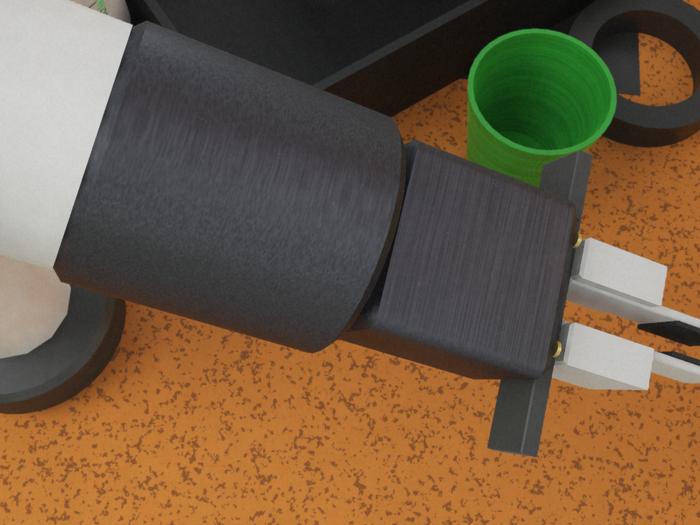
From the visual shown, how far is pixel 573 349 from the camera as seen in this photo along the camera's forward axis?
0.831 ft

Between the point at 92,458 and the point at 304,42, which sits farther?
the point at 304,42

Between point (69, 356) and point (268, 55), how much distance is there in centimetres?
24.5

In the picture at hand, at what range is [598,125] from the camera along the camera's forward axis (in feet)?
1.556

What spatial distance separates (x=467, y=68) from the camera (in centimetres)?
57.0

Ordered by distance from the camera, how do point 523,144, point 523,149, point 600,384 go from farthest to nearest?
point 523,144
point 523,149
point 600,384

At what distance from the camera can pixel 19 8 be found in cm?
19.4

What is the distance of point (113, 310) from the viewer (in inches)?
18.78

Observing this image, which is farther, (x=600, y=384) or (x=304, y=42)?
(x=304, y=42)

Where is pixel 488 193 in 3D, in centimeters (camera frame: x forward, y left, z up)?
(24.1, -3.9, 2.0)

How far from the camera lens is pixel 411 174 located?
0.233m

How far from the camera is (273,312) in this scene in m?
0.217

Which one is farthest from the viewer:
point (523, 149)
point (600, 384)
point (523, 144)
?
point (523, 144)

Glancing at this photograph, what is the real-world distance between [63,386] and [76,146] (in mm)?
305

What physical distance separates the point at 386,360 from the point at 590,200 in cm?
17.0

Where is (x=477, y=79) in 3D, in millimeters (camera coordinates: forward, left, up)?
(485, -73, 105)

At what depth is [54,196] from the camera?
0.194m

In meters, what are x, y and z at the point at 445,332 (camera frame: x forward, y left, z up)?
(0.230, -0.026, -0.019)

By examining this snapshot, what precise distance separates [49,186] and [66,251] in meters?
0.018

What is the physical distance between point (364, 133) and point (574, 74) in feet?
1.029

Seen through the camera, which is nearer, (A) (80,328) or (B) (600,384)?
(B) (600,384)

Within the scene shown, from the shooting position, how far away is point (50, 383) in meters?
0.458

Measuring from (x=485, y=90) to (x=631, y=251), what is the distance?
137 mm
